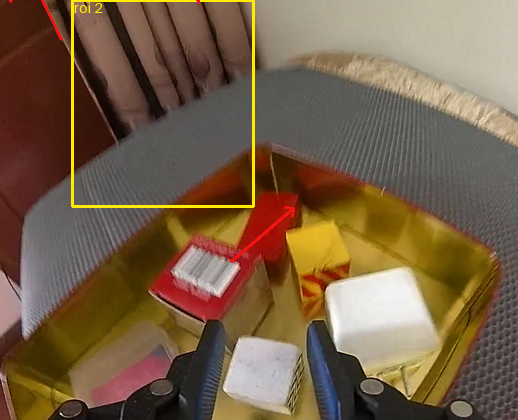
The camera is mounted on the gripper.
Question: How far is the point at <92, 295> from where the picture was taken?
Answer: The camera is 158mm from the point at <92, 295>.

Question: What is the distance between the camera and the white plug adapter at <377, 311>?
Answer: Depth: 139mm.

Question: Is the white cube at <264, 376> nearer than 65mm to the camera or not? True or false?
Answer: False

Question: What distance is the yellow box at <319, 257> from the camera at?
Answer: 167mm or so.

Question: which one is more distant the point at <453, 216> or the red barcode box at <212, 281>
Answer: The point at <453, 216> lies farther out.

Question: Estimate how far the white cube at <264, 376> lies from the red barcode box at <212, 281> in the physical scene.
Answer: approx 53mm

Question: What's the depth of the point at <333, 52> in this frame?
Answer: It's 499mm away.

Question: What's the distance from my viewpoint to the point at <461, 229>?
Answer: Roughly 197mm from the viewpoint.

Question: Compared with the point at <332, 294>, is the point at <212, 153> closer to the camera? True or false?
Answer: False

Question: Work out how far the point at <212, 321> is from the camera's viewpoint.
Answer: The camera is 107mm from the point at <212, 321>.

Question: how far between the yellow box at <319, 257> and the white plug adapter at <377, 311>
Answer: 45mm

